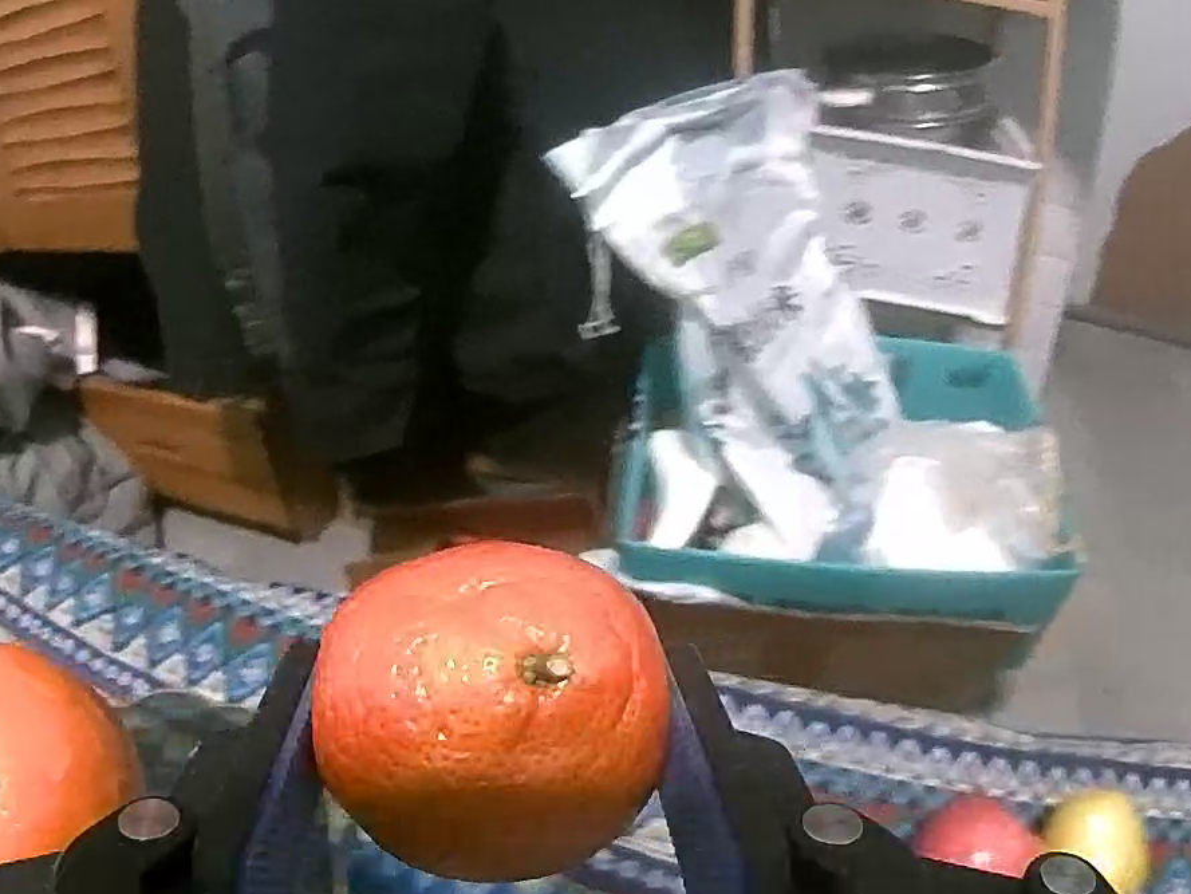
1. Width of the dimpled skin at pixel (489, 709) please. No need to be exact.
43 mm
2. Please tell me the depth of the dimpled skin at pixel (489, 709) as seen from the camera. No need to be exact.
86 mm
